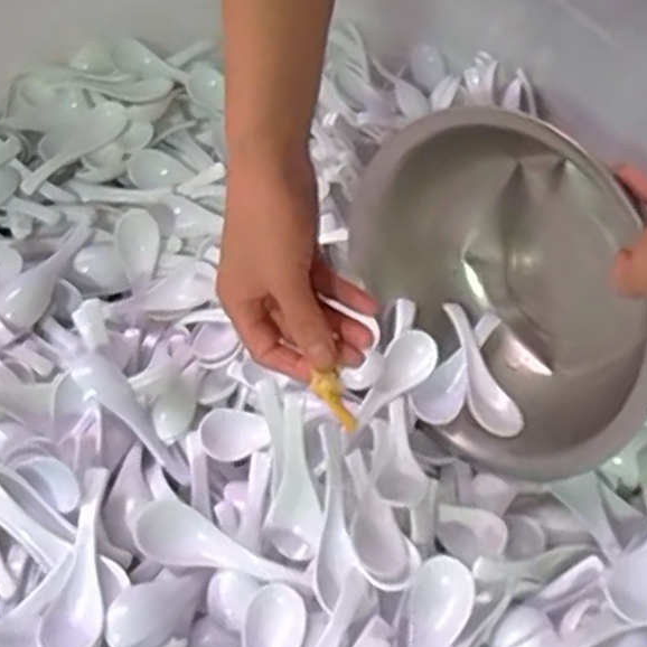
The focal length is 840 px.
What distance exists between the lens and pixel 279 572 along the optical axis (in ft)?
1.784

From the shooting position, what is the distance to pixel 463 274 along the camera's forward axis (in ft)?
2.251

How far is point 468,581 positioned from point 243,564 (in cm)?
13.7

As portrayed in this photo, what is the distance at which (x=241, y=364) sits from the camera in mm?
626

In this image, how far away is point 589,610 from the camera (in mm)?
549

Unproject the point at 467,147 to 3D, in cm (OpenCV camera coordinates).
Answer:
(10.6, -13.1, 61.8)

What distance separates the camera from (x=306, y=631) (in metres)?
0.522

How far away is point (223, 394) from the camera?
24.93 inches

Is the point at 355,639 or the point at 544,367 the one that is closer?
the point at 355,639

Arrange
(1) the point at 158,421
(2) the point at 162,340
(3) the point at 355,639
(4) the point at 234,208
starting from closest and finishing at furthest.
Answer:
(4) the point at 234,208 < (3) the point at 355,639 < (1) the point at 158,421 < (2) the point at 162,340

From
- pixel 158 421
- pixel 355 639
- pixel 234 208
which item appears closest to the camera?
pixel 234 208

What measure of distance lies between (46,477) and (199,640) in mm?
139

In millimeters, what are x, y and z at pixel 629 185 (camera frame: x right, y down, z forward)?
(187, -86, 524)

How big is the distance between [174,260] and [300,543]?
0.269 m

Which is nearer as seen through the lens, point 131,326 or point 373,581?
point 373,581

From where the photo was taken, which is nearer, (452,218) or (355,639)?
(355,639)

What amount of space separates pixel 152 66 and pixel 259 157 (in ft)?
1.314

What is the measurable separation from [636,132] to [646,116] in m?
0.016

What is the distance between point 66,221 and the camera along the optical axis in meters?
0.696

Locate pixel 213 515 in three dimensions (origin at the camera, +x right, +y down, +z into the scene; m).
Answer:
(-0.076, 0.129, 0.583)

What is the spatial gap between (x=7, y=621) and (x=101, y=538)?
6.8 cm

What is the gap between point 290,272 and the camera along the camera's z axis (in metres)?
0.437

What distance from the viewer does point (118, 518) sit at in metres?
0.551
